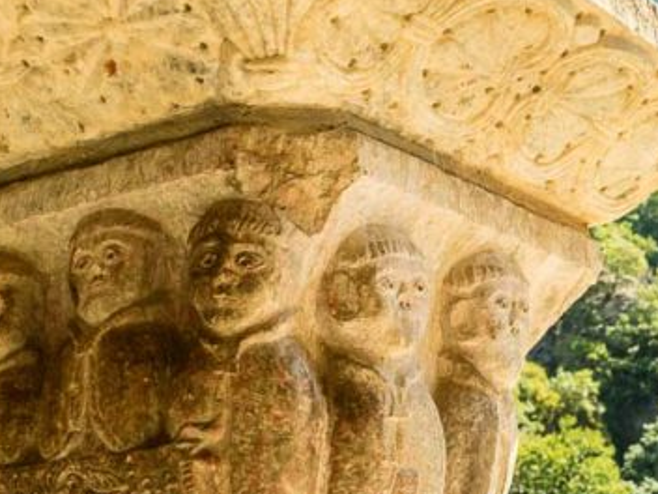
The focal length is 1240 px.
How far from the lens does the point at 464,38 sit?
127 cm

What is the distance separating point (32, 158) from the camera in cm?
144

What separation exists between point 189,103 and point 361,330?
11.8 inches

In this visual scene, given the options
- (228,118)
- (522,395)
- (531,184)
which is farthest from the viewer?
(522,395)

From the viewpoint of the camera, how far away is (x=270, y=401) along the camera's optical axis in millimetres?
1253

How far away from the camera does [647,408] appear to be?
25.6m

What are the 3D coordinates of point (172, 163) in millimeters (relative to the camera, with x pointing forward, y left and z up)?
(1306, 164, 87)

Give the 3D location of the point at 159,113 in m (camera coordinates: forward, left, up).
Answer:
(1.31, 0.18, 0.14)

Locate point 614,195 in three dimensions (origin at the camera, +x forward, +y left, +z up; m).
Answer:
(1.62, -0.38, 0.07)

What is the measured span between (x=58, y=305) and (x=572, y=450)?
1858 cm

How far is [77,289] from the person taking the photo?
4.57 feet

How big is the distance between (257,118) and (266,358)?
0.81 feet

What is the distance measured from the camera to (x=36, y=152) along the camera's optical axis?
4.70ft

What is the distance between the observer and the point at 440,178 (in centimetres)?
140

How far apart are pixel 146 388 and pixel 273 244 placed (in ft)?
0.66

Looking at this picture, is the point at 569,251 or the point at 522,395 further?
the point at 522,395

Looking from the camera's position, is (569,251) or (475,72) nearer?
(475,72)

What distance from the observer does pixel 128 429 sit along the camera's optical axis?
1.30 meters

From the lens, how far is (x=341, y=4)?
116 cm

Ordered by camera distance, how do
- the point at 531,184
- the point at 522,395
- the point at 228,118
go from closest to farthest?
the point at 228,118
the point at 531,184
the point at 522,395

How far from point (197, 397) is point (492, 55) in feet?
1.55

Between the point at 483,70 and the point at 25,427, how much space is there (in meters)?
0.64

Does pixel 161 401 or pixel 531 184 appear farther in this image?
pixel 531 184
